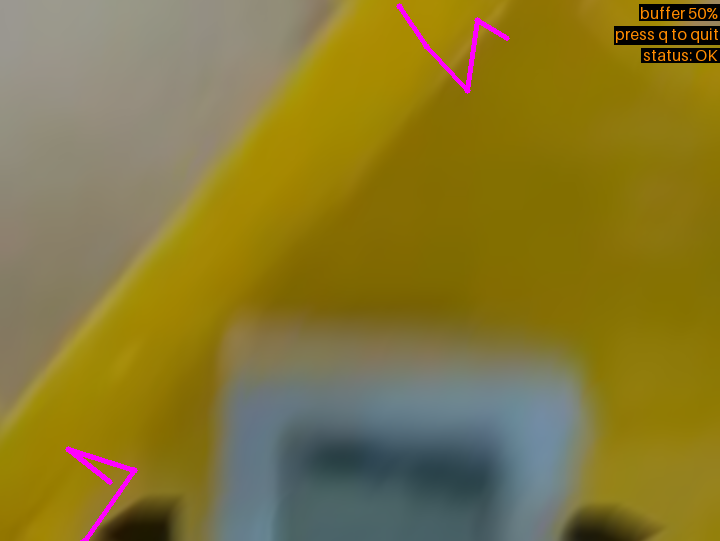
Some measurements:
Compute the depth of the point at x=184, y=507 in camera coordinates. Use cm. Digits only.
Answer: 13
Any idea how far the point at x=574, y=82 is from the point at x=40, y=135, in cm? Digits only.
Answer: 6
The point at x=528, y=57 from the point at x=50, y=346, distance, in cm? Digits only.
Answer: 6
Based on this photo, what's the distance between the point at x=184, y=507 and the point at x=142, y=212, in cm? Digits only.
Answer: 3
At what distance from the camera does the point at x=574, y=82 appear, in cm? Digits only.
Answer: 12
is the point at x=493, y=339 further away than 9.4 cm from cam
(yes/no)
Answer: yes
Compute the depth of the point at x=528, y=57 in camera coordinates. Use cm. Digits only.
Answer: 12
